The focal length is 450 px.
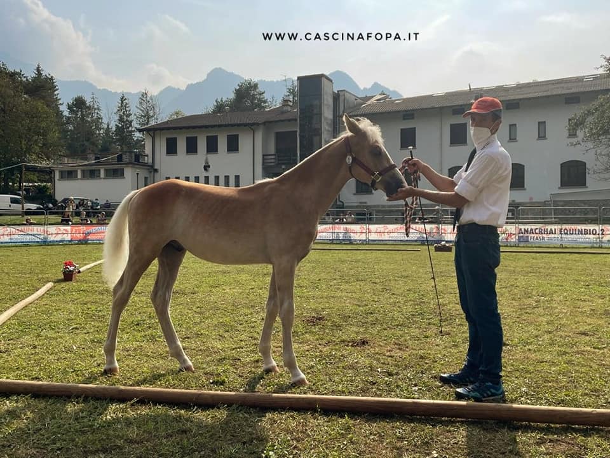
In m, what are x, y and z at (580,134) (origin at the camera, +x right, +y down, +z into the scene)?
(22.52, -7.71, 36.75)

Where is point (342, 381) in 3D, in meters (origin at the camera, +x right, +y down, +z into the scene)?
(0.36, 1.49, 4.38)

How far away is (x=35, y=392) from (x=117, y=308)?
1.08 metres

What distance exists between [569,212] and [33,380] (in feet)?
102

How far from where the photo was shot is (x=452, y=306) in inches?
299

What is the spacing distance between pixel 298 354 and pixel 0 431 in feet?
9.43

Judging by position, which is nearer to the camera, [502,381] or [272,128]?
[502,381]

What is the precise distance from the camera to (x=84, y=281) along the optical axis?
10109mm

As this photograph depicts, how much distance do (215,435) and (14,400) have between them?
6.34ft

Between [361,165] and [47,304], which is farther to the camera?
[47,304]

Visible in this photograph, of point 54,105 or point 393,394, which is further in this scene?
point 54,105

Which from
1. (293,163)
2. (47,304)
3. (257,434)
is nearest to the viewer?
(257,434)

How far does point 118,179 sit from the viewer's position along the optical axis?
46469mm

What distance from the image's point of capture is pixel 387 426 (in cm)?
347

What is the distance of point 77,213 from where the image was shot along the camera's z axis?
115 ft

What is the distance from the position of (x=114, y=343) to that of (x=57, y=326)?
2306 millimetres

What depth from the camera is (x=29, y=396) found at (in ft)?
13.0

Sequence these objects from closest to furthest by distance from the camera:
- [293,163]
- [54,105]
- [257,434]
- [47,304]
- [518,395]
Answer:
[257,434] < [518,395] < [47,304] < [293,163] < [54,105]

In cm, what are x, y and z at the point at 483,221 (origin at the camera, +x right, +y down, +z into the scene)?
(156, -7, 394)

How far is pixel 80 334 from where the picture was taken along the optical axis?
592 cm

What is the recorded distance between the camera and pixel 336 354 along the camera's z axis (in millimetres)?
5199

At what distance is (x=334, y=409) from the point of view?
368 cm

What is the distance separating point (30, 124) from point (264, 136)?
2929 centimetres
